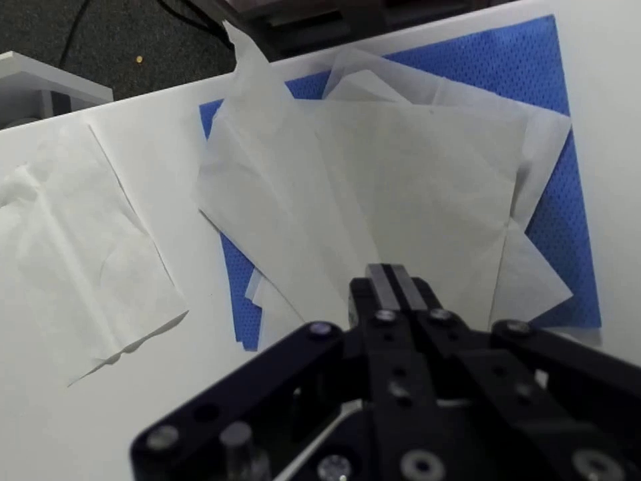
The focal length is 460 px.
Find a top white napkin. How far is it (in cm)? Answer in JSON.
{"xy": [331, 194], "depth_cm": 31.9}
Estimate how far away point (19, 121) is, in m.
0.686
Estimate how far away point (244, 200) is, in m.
0.341
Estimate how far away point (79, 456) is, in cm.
42.0
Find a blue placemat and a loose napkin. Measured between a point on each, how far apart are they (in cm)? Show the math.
Blue placemat: at (563, 241), depth ≈ 28.2 cm
Loose napkin: at (83, 254), depth ≈ 40.7 cm
Gap in the image plane ≈ 35.5 cm
Depth gap = 40.7 - 28.2 = 12.5 cm
Total distance = √(gap in the image plane² + depth gap²) = √(35.5² + 12.5²) = 37.6 cm
